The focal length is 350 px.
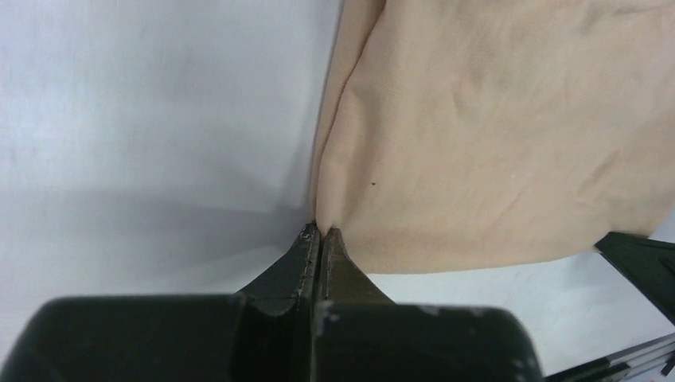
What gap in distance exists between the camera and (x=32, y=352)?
30 mm

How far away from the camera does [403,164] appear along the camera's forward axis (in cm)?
15.4

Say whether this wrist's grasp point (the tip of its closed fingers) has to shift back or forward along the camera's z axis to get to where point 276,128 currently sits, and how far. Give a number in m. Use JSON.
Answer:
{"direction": "back", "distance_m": 0.022}

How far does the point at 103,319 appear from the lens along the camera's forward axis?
0.105 feet

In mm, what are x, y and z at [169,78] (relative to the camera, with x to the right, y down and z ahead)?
(-52, -36, 106)

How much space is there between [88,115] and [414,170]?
0.410ft

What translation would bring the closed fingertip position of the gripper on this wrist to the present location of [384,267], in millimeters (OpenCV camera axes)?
(31, 21, 35)

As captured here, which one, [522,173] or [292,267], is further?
[522,173]

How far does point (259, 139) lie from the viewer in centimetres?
12.7

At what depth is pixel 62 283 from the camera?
0.120 m

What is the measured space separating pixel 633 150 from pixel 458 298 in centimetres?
15.4

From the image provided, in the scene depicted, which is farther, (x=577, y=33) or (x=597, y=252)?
(x=597, y=252)

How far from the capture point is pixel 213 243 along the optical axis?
13.8 cm

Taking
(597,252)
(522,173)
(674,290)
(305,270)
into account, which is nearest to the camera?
(305,270)

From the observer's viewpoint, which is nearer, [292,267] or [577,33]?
[292,267]

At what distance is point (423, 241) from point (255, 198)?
98 millimetres

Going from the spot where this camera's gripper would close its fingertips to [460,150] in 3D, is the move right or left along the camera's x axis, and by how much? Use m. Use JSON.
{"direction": "right", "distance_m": 0.066}

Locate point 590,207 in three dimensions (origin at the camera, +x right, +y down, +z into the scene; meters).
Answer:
(0.175, 0.008, 0.234)

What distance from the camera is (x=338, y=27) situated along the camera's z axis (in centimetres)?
12.1

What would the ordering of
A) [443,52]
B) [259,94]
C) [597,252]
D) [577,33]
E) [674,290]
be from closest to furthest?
1. [259,94]
2. [443,52]
3. [577,33]
4. [674,290]
5. [597,252]

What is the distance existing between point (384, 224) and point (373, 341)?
0.457 ft

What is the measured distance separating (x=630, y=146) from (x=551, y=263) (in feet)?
0.318

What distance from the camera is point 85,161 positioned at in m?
0.107

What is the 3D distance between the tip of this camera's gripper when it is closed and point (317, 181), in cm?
2.4

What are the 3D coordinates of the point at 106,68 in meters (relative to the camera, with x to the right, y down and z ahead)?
(-0.066, -0.037, 0.099)

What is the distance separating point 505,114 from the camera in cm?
16.9

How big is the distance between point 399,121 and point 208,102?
7.5cm
